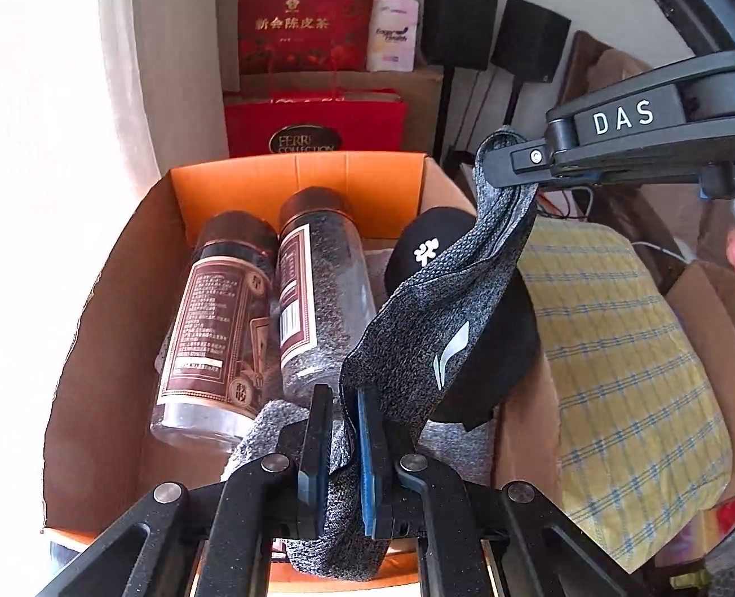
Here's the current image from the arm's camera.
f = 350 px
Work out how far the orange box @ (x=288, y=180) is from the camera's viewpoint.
0.290 m
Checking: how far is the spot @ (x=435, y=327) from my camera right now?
0.149 m
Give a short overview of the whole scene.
Grippers are handling a dark grey piece of fabric over an open cardboard box with an orange inner flap. Inside the box are two labelled clear jars with brown lids, a black item with a white logo and some grey fabric. Around it are a yellow and blue checked cloth, red packages and other household clutter.
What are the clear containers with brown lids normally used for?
They are normally used for storing dry goods and keeping them fresh.
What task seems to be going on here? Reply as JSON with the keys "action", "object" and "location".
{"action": "picking up or placing", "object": "dark grey fabric item with a light logo", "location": "open cardboard box"}
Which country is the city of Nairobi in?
Kenya
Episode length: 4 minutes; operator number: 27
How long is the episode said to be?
The episode is said to be 4 minutes long.
